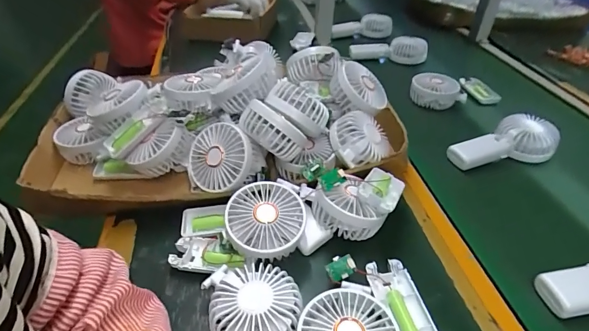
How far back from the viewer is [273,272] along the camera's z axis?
13.78 inches

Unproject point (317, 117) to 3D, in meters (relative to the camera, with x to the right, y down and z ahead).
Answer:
(0.030, -0.063, 0.468)

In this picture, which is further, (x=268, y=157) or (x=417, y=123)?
(x=417, y=123)

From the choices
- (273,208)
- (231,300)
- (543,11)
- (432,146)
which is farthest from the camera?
(543,11)

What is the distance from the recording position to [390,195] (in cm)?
42.5

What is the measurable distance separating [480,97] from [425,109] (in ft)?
0.399

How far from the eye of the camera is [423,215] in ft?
1.516

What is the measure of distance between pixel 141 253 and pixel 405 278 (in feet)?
0.985

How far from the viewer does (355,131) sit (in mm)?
483

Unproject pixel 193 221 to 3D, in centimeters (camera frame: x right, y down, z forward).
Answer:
(-12.5, 7.0, 44.3)

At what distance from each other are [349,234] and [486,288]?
153 millimetres

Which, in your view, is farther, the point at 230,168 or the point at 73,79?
the point at 73,79

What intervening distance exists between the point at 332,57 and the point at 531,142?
0.339 meters

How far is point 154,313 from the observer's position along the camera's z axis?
0.307 metres

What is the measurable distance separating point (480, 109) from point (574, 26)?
55.6 centimetres

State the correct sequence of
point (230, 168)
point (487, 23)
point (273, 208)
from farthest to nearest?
point (487, 23) > point (230, 168) > point (273, 208)

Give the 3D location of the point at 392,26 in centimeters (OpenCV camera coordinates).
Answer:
(27.8, -39.6, 102.3)

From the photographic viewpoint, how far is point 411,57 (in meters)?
0.840

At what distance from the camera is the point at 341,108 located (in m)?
0.528

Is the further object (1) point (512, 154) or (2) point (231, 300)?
(1) point (512, 154)

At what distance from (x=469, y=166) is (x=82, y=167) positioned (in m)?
0.590

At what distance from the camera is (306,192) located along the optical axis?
1.379ft

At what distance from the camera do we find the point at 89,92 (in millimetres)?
585
